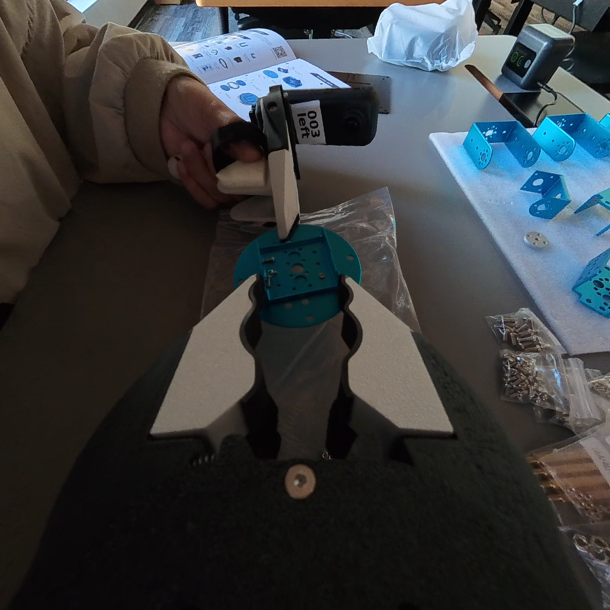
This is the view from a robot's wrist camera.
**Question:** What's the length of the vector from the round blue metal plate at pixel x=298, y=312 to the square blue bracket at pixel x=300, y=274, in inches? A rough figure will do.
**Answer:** 1in

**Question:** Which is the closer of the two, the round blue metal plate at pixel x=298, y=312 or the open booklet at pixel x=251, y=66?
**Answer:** the round blue metal plate

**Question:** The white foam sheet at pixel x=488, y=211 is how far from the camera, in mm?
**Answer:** 271mm

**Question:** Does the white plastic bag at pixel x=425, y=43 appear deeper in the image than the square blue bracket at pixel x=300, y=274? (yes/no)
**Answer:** yes

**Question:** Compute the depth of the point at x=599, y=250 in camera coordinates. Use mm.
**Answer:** 243mm

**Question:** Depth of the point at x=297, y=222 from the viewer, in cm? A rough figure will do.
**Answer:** 18cm

